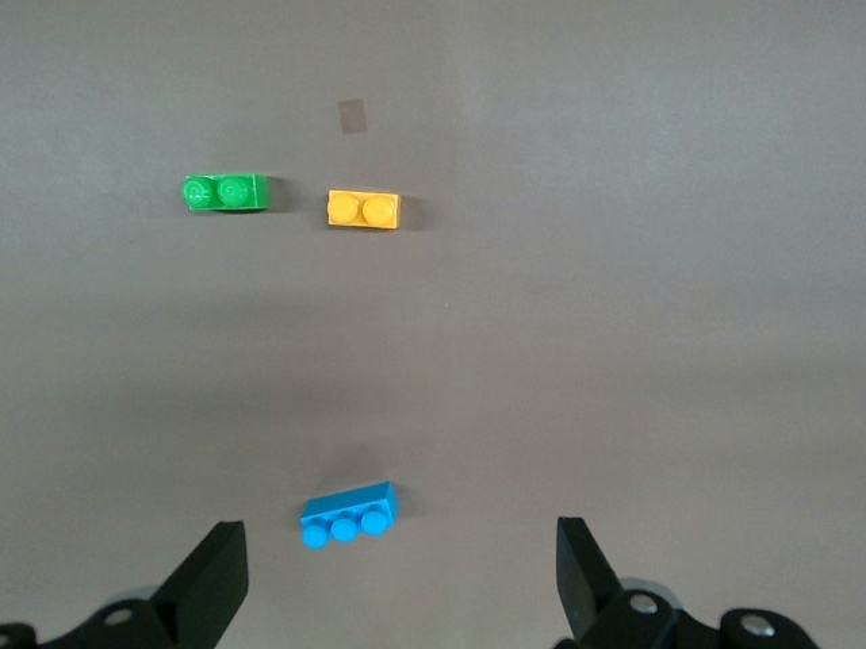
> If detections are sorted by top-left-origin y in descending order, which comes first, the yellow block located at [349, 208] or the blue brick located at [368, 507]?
the blue brick
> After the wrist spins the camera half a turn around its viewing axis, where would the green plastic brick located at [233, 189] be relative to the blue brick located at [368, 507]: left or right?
right
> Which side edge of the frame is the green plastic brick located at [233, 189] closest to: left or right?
left
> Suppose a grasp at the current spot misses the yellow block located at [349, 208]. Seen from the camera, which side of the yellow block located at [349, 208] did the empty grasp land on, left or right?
right
